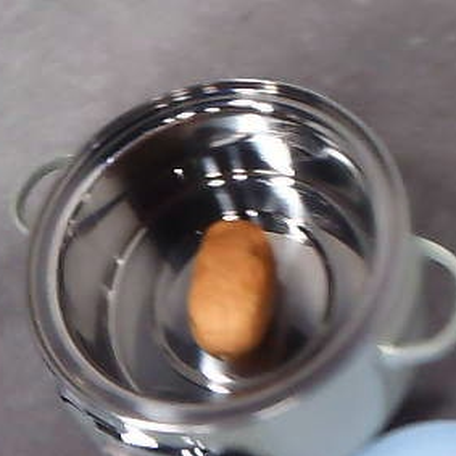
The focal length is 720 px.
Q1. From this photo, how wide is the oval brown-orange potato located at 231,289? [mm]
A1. 55 mm

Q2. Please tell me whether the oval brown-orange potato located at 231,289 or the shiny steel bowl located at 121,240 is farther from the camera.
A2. the shiny steel bowl

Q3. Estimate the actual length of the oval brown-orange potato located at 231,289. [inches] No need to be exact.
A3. 3 in

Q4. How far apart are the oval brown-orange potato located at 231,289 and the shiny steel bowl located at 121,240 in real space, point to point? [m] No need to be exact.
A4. 0.12 m

